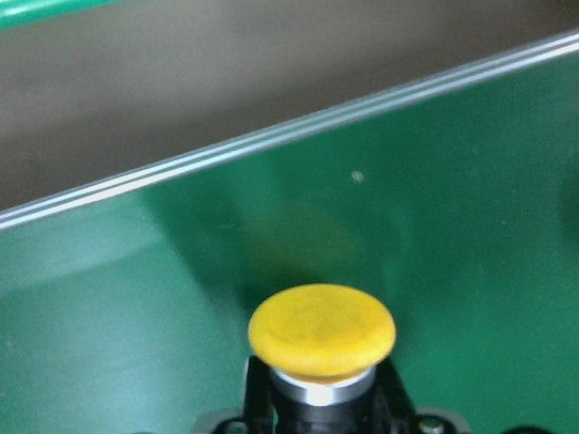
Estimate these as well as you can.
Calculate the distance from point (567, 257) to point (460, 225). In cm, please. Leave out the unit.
3.7
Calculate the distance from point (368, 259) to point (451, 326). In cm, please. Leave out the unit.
3.7
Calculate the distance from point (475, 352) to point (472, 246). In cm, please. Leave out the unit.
3.8
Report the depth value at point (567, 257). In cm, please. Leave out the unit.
15.6
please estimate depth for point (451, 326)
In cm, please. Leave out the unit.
16.0
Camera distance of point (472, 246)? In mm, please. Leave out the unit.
152
